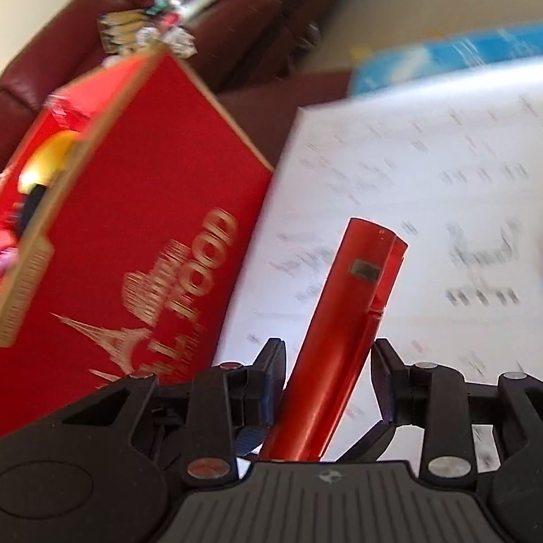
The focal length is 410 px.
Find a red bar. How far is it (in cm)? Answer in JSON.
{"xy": [346, 329], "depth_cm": 12.8}
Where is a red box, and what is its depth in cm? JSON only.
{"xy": [127, 246], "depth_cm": 33.1}
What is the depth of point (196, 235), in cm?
40.0
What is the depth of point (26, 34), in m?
1.309
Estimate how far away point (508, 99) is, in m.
0.384
